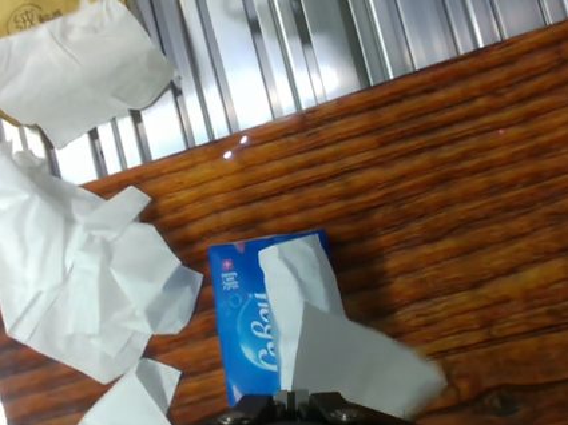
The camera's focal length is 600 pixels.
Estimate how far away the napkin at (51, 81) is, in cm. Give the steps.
Actual size ≈ 12.7 cm
Edge pixels: (0, 107), (147, 36)
Size in pixels = √((147 - 0)² + (107 - 36)²) = 163 px
Distance from the camera = focal length × actual size / size in pixels = 600 × 12.7 / 163 = 46.7 cm
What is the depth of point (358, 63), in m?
0.517
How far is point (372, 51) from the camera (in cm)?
51.8
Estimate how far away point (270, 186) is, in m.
0.512
